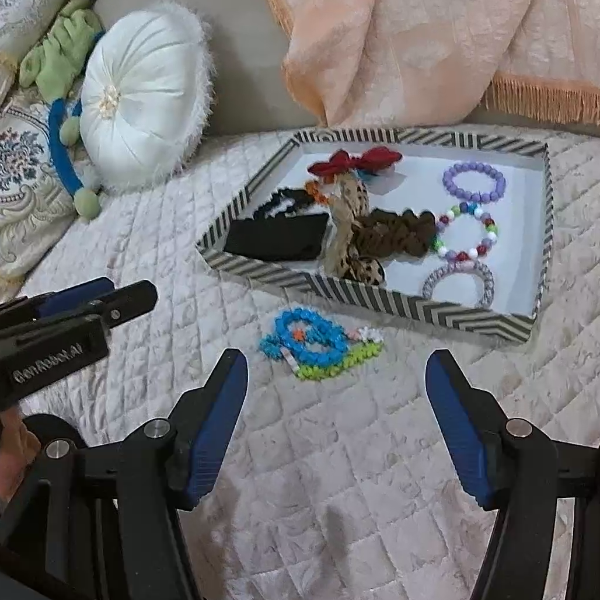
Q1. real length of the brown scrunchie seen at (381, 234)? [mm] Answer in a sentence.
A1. The estimate for the length of the brown scrunchie seen at (381, 234) is 71 mm.

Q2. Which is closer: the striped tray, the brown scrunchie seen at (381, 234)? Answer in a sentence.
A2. For the striped tray versus the brown scrunchie seen at (381, 234), closer to the camera is the striped tray.

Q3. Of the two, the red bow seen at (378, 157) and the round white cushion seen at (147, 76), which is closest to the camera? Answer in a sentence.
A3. Checking the red bow seen at (378, 157) against the round white cushion seen at (147, 76), the one with less depth is the red bow.

